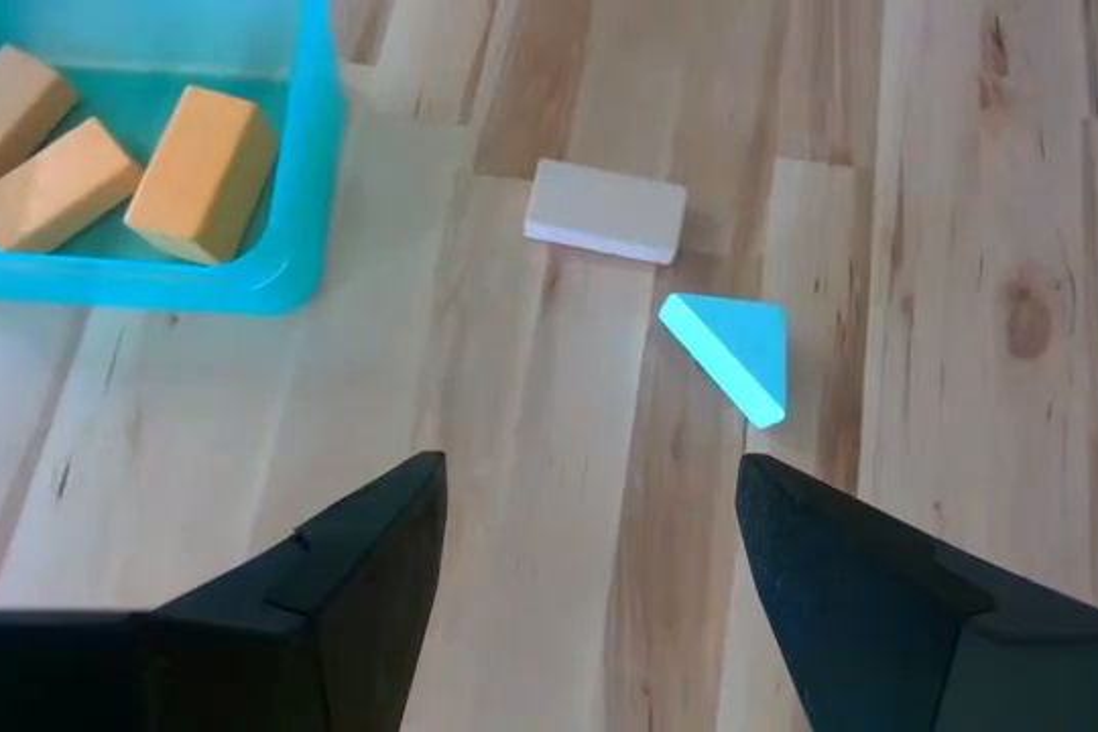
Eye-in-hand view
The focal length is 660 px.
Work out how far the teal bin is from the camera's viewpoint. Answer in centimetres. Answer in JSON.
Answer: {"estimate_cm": 28.1}
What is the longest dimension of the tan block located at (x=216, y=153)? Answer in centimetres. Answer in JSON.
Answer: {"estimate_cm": 6.4}
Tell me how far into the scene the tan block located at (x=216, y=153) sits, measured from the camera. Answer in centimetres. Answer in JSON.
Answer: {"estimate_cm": 24.6}
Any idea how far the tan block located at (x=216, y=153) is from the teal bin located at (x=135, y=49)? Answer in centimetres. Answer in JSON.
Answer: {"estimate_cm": 8.5}
